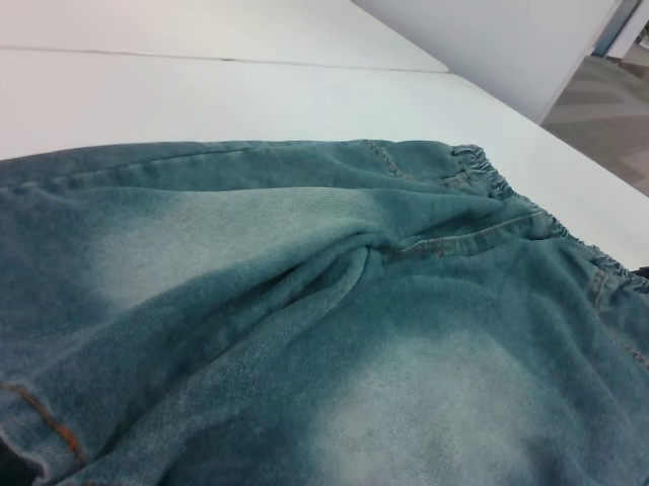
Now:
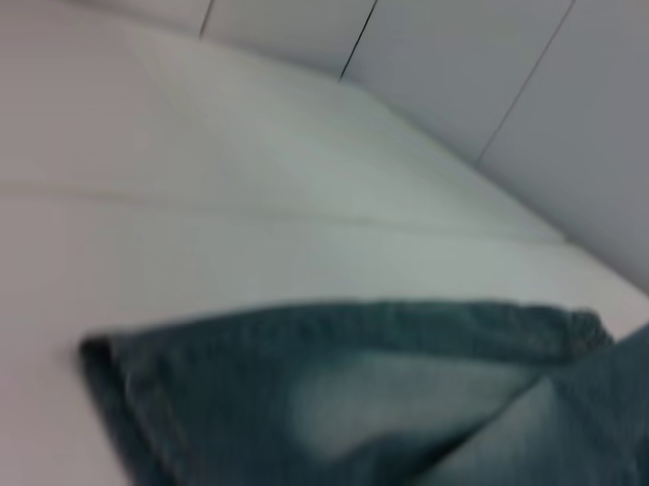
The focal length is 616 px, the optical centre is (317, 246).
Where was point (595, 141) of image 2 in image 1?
out of view
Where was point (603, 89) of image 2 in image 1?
out of view
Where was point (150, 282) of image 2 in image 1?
out of view
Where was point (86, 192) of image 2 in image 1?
out of view
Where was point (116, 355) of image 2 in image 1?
out of view
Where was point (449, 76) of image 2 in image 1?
out of view
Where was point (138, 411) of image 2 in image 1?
out of view
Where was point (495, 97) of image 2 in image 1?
out of view
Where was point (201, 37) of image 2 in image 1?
out of view
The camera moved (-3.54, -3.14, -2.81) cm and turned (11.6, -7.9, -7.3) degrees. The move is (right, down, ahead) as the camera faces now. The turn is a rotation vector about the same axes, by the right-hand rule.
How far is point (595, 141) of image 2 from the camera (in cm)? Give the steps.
Same point in image 1: out of view, so can't triangulate
Depth ~ 100.8 cm
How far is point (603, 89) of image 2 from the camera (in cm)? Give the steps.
Same point in image 1: out of view, so can't triangulate
Depth ~ 100.4 cm
